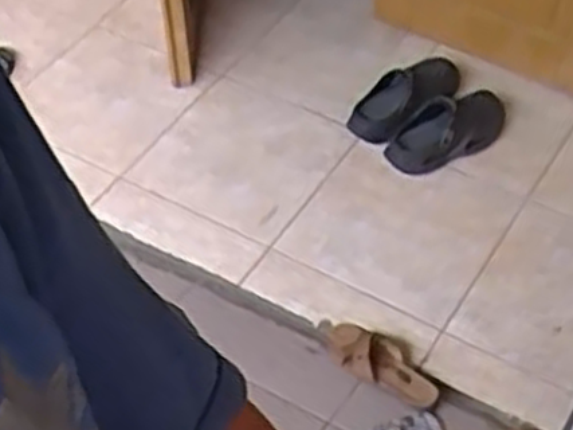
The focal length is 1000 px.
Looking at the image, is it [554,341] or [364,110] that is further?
[364,110]

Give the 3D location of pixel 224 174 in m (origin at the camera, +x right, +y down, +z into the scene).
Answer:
(-0.132, -0.087, 2.128)

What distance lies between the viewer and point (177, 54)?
2.28m

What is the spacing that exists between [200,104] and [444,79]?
0.56m

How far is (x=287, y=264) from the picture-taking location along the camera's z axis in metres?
2.07

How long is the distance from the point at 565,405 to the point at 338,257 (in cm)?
52.9

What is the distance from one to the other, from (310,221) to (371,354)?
1.434 feet

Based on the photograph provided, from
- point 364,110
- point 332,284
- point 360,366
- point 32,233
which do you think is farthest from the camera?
point 364,110

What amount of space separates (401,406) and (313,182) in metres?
0.58

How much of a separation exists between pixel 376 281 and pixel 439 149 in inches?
13.09

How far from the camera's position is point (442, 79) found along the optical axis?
218.1cm

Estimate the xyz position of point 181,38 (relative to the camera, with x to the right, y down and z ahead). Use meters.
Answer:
(-0.234, -0.393, 2.231)

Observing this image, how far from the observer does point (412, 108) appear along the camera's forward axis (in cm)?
213.4

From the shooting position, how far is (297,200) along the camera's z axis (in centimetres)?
210.1

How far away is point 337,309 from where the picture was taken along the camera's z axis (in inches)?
75.49

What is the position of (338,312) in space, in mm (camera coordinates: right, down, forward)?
(100, 187, 1912)

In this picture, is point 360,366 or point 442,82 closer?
point 360,366

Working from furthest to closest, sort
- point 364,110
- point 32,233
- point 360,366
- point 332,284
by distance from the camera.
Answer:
point 364,110 > point 332,284 > point 360,366 > point 32,233

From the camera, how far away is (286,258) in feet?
6.78

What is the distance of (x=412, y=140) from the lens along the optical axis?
7.160ft

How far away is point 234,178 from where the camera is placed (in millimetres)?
2118

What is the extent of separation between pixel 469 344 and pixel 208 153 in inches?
27.69
